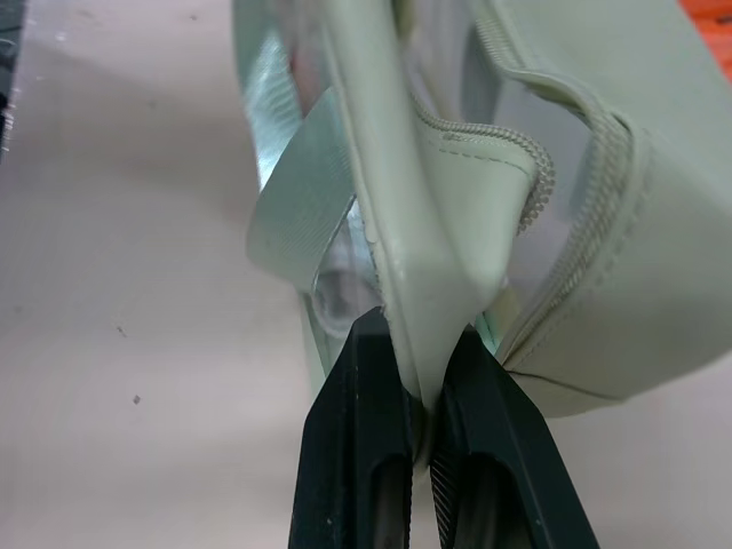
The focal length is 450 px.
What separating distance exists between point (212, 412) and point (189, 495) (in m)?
0.032

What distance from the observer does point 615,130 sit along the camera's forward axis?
0.239ft

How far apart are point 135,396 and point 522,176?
17.9 cm

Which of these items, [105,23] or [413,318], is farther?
[105,23]

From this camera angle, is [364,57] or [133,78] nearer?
[364,57]

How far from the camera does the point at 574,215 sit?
74mm

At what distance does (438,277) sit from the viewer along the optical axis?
63mm

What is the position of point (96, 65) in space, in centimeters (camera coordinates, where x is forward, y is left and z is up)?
(28.4, 16.8, 13.2)

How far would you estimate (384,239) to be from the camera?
0.064m

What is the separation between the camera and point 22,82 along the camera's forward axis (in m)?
0.267

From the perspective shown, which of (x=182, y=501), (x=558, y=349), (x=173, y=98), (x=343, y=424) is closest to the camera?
(x=343, y=424)

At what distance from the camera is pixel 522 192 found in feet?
0.242

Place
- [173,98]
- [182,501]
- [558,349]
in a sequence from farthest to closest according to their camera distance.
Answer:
[173,98] → [182,501] → [558,349]

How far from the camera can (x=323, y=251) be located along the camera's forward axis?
0.135m

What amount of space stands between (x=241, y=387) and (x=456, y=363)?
0.146 metres

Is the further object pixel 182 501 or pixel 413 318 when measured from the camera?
pixel 182 501

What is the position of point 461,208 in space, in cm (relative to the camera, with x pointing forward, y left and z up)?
(7.4, -1.7, 1.1)

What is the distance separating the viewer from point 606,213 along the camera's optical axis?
7.2cm

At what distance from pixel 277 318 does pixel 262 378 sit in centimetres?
2.8

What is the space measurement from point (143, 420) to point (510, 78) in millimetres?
180

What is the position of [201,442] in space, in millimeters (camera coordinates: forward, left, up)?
(181, 64, -68)

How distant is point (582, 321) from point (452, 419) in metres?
0.038

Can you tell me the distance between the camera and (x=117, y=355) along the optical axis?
195 mm
